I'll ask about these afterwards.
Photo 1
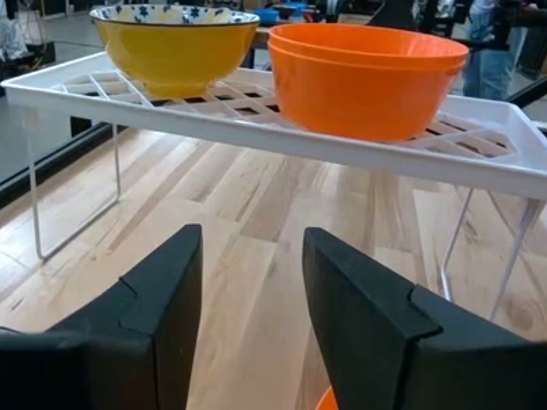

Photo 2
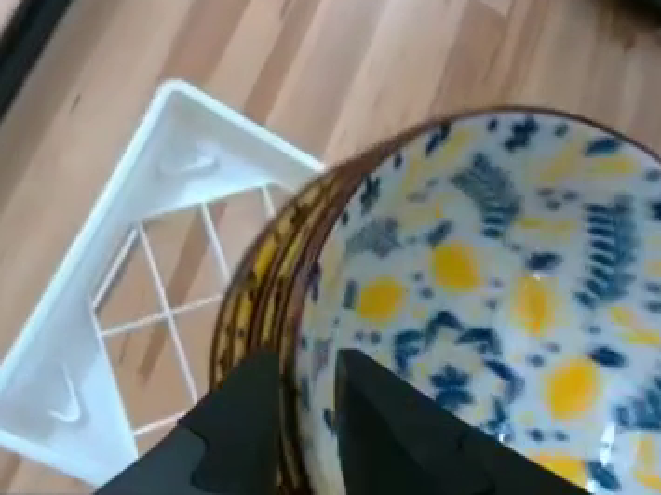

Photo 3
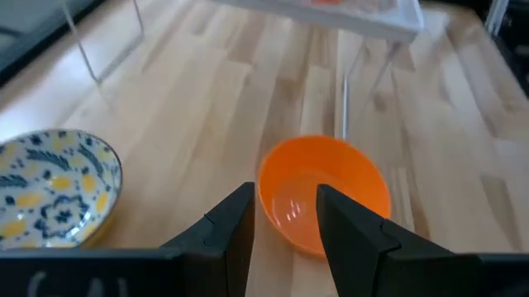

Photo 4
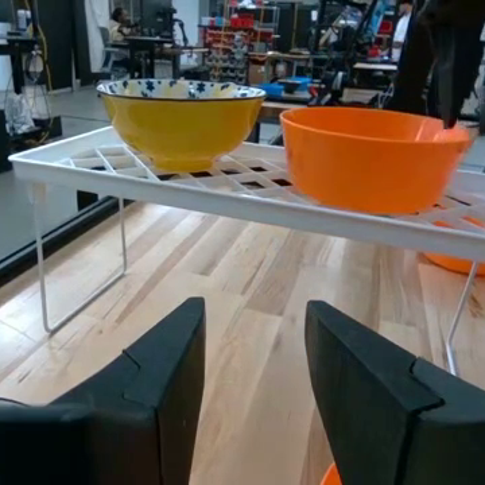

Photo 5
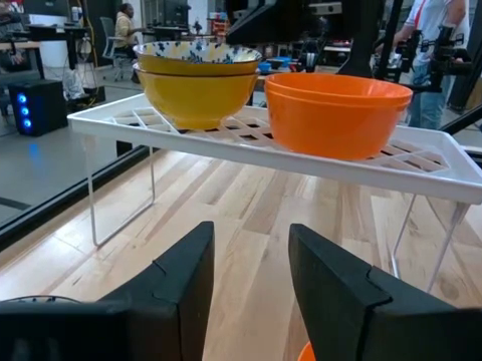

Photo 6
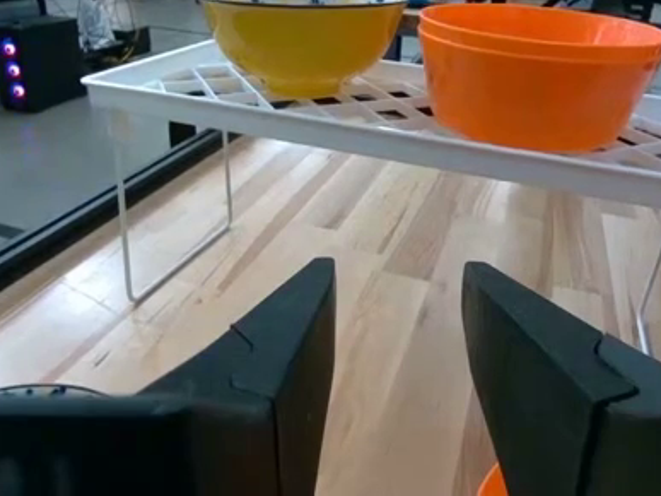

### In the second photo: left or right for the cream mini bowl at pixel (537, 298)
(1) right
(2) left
1

